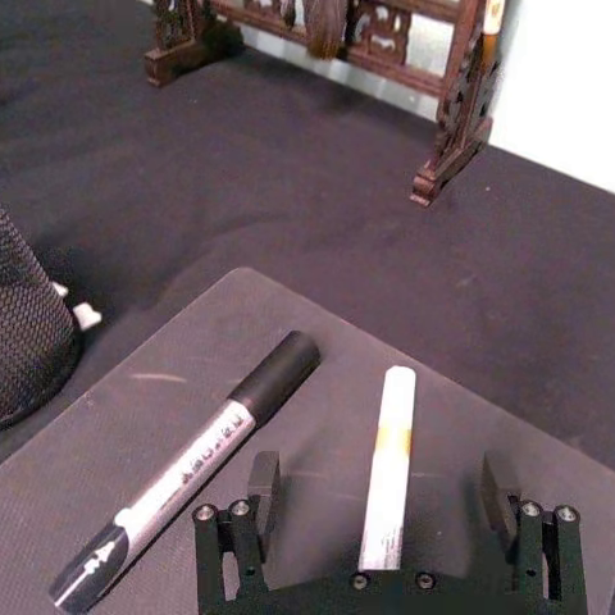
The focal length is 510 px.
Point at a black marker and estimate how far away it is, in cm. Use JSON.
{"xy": [208, 458], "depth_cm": 20.0}
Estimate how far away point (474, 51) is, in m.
0.29
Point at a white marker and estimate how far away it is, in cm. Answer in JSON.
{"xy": [395, 442], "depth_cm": 20.4}
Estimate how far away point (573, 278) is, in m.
0.30
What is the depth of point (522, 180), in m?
0.36
